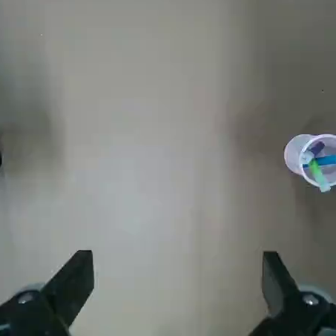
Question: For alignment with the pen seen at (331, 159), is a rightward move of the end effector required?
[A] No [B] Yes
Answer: B

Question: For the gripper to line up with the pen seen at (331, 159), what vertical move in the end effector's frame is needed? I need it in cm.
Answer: Up: 1.2 centimeters

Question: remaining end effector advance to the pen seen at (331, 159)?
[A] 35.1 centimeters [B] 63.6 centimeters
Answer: A

